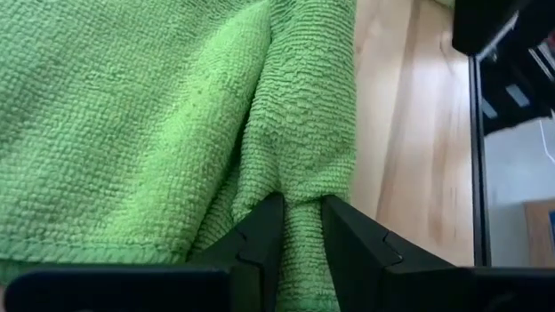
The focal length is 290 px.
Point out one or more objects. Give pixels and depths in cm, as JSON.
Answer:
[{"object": "lime green towel", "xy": [153, 120], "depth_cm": 10.7}]

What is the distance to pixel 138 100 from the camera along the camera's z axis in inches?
4.21

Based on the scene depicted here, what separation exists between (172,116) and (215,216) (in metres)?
0.041

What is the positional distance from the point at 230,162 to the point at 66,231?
0.055m

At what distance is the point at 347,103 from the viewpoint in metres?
0.104

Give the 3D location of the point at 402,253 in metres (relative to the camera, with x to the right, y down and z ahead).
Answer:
(0.028, 0.022, 0.063)

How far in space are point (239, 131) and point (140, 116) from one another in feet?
0.120

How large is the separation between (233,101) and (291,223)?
49mm

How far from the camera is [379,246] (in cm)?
6.6

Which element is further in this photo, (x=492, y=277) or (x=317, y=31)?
(x=317, y=31)

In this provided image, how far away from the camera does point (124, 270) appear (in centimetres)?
3.4

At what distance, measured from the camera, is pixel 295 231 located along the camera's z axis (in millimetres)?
94

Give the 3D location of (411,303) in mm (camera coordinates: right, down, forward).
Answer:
(23, 25, 48)

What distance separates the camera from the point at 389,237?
70mm

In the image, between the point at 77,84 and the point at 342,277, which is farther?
the point at 77,84

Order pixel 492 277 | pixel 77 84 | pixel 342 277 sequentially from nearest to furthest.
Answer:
pixel 492 277 < pixel 342 277 < pixel 77 84

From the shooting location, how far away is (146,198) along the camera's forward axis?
0.091 meters

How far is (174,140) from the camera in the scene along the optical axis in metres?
0.100
